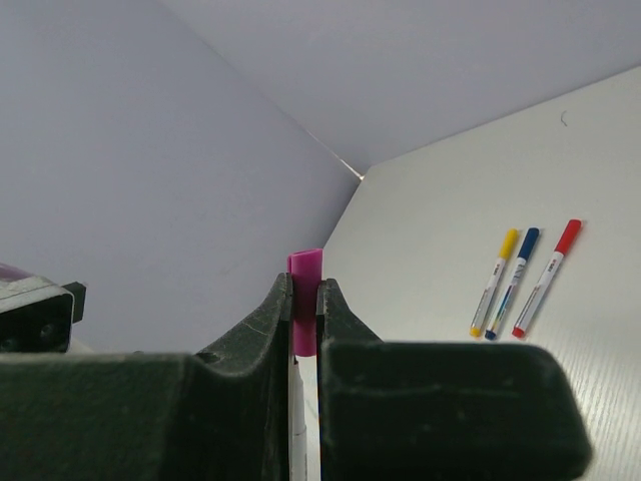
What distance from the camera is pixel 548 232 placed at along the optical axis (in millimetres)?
442

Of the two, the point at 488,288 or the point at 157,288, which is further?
the point at 157,288

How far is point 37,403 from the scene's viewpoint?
34mm

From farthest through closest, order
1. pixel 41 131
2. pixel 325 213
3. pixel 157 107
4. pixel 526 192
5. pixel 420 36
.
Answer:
pixel 325 213 > pixel 157 107 > pixel 41 131 > pixel 420 36 > pixel 526 192

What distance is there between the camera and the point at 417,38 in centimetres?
60.5

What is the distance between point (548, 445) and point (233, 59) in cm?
93.5

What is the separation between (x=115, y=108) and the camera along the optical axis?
734 mm

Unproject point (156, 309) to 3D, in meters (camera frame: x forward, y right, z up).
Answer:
(0.742, -0.324, -0.135)

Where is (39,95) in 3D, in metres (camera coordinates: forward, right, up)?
(0.672, -0.498, 0.245)

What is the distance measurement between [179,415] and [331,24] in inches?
28.58

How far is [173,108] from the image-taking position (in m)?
0.791

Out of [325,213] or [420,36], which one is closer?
[420,36]

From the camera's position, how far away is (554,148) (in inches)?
20.32

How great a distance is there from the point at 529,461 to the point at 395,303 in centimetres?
55.1

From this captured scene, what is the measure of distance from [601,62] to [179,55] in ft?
2.434

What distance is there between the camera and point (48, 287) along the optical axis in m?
0.198

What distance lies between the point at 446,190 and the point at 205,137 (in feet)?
1.639

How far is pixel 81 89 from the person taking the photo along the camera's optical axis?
0.706 m

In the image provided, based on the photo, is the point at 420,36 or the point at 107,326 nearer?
the point at 420,36

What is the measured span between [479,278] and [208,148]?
601 millimetres

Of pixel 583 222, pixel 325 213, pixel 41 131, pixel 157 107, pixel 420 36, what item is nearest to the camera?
pixel 583 222

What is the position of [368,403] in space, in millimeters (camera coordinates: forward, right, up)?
(36, 4, -15)

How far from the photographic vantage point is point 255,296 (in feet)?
2.782
